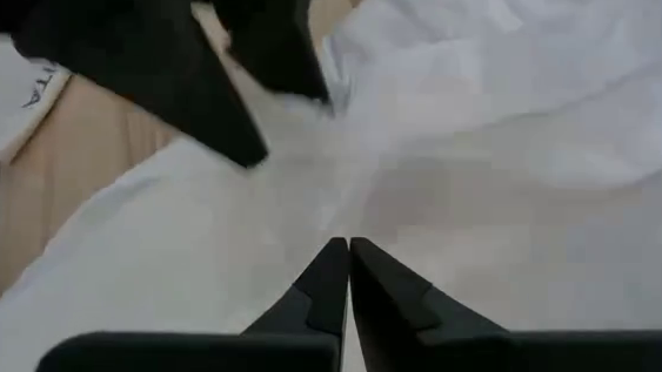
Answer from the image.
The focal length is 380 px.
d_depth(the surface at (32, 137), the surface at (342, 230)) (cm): 13
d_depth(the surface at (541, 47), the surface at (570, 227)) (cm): 3
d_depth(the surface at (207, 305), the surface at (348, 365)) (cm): 4
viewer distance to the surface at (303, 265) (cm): 24
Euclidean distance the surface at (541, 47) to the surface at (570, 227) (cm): 11
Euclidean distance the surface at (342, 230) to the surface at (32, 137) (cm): 34
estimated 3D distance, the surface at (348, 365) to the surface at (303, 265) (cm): 6
